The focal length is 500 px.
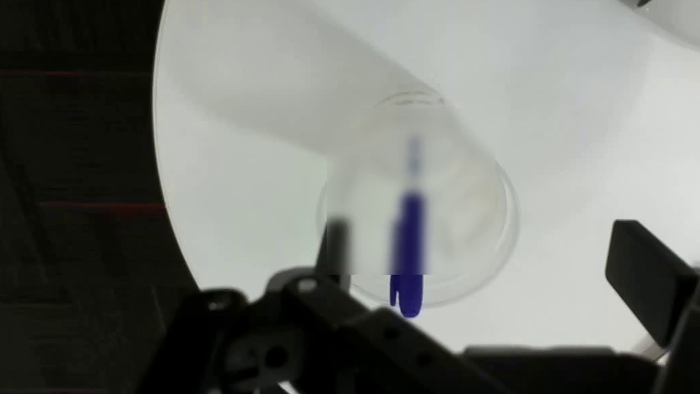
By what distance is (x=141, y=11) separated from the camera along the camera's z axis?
3.045ft

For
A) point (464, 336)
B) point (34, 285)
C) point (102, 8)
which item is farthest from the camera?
point (34, 285)

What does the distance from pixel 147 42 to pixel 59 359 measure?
919 mm

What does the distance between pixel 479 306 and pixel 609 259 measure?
0.776 ft

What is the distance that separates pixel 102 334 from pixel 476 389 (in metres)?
1.442

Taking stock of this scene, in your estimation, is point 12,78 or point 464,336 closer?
point 464,336

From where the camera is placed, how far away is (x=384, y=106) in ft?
1.011

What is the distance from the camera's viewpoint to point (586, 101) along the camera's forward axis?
0.301 metres

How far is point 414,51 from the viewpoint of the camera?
0.958 feet

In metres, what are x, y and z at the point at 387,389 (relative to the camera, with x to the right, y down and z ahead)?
(0.006, 0.032, 0.083)

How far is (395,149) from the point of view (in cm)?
32.1

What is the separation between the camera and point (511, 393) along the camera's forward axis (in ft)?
0.246

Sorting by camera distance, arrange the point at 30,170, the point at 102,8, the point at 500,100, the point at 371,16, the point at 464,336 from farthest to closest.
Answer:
the point at 30,170
the point at 102,8
the point at 464,336
the point at 500,100
the point at 371,16

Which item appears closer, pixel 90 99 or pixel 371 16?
pixel 371 16

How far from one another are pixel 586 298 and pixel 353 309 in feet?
1.081

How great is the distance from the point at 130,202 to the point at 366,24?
979 millimetres

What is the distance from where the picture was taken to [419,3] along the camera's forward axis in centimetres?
27.9

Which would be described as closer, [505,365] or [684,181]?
[505,365]

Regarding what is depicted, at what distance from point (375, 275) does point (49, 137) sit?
962 millimetres

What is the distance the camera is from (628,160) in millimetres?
317

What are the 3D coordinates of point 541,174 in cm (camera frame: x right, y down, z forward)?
(12.9, -1.5, 32.7)

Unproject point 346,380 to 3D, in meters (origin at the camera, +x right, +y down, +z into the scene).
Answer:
(-0.001, 0.035, 0.097)

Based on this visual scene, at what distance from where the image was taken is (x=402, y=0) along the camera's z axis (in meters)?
0.278
